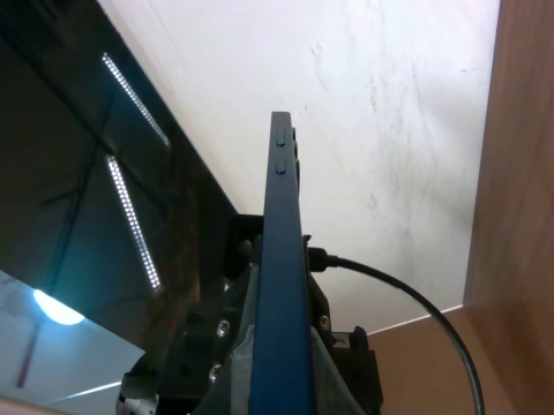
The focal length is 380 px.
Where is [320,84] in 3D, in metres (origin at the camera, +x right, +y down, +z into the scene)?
(0.052, -0.147, 0.447)

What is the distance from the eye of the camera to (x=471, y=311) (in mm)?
900

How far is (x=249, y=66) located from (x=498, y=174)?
1.248 ft

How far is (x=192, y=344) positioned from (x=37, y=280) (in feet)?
2.24

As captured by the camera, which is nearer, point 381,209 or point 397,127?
point 397,127

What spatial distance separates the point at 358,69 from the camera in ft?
1.43

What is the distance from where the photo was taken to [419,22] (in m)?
0.40

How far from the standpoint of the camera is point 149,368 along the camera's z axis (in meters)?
0.25

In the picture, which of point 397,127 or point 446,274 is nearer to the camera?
point 397,127

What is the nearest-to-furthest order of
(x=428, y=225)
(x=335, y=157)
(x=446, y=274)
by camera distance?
(x=335, y=157) < (x=428, y=225) < (x=446, y=274)

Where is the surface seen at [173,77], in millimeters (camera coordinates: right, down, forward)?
(-117, -147, 426)

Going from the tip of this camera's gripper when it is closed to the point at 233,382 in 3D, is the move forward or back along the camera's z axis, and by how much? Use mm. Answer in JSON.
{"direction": "back", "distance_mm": 31}

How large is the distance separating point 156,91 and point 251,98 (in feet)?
0.38

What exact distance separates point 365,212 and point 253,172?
8.46 inches

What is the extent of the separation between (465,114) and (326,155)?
19.7cm

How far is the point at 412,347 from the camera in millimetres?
943

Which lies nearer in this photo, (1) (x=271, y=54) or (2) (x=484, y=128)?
(1) (x=271, y=54)

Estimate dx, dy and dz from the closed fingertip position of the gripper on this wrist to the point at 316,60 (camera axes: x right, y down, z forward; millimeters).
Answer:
(43, -201, 327)

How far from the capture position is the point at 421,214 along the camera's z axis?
656 millimetres

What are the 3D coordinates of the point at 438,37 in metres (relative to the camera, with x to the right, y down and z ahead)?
(0.182, -0.192, 0.414)

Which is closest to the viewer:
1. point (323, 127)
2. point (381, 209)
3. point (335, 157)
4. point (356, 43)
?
point (356, 43)

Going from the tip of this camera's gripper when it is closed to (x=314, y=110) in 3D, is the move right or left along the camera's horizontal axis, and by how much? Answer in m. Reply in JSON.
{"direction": "right", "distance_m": 0.045}

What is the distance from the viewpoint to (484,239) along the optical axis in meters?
0.66

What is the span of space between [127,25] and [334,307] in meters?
0.70

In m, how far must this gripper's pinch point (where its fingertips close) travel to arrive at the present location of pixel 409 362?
0.96

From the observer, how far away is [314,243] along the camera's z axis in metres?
0.69

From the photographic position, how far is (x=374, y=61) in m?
0.43
